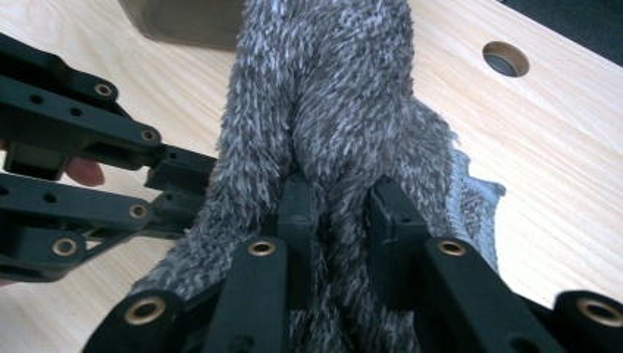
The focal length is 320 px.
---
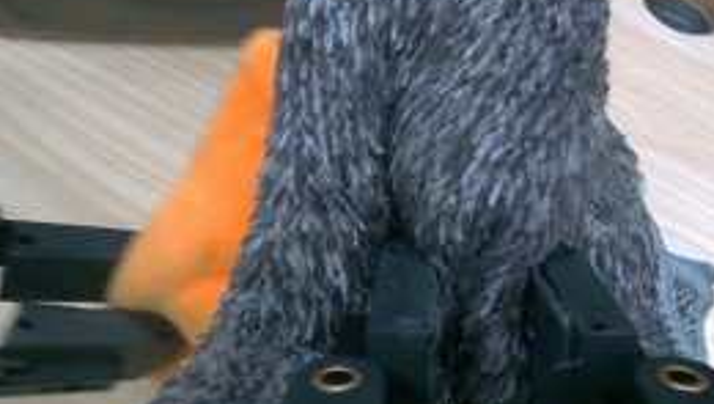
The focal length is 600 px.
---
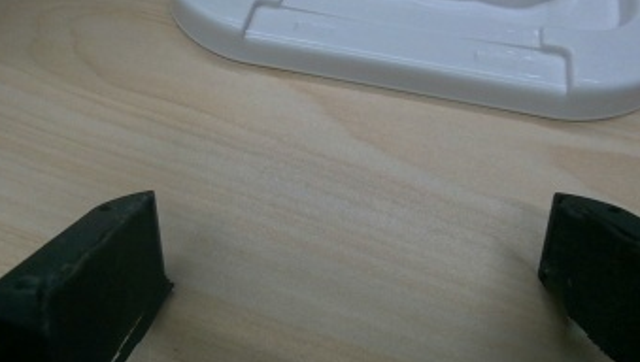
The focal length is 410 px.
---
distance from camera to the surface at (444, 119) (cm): 12
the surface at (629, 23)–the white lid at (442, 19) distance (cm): 5
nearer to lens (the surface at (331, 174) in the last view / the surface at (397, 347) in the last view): surface at (397, 347) in the last view
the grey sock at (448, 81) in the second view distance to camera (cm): 9
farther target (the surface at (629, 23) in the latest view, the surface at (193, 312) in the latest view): surface at (629, 23) in the latest view
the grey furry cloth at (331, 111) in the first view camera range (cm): 9
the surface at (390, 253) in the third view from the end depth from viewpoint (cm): 7
